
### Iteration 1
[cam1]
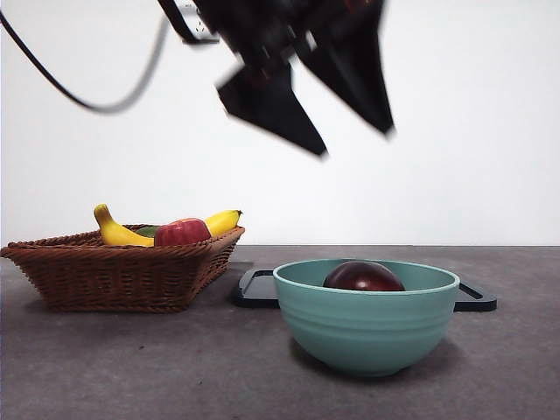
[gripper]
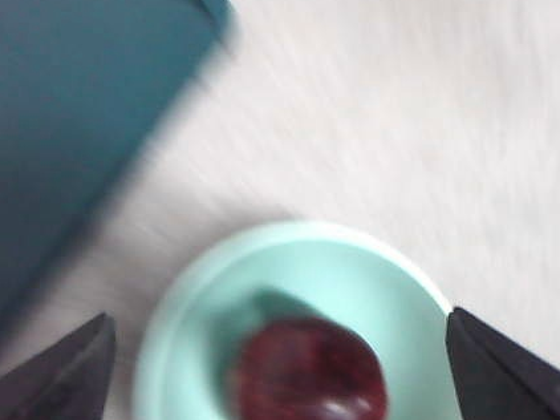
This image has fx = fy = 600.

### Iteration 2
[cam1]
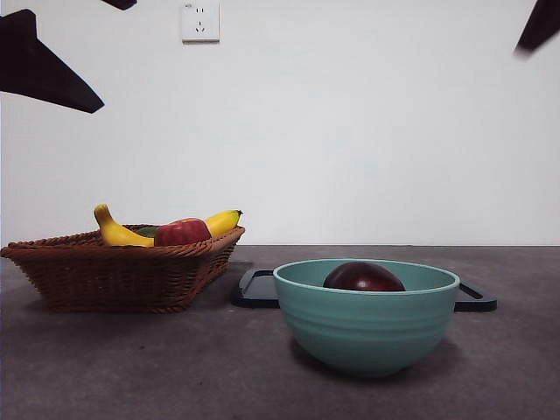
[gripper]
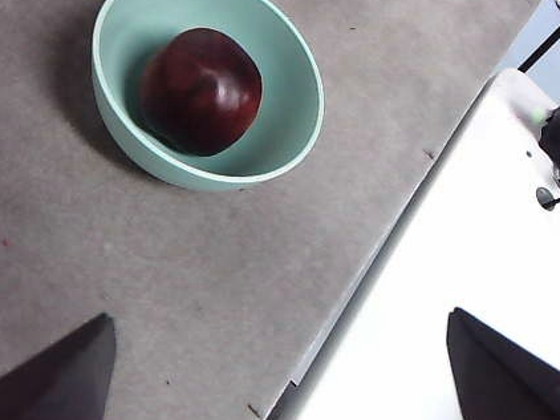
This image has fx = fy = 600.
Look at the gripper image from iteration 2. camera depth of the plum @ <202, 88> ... 28.5 cm
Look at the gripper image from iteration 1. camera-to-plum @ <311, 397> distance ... 20.8 cm
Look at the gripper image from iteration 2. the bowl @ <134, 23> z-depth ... 31.0 cm
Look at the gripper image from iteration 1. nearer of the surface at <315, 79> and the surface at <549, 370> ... the surface at <549, 370>
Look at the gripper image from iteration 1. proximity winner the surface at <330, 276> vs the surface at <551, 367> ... the surface at <551, 367>
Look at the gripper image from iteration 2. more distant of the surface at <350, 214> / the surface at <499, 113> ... the surface at <499, 113>
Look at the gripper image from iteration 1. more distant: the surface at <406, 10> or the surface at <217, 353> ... the surface at <406, 10>
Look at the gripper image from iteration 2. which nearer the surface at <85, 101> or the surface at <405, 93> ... the surface at <85, 101>
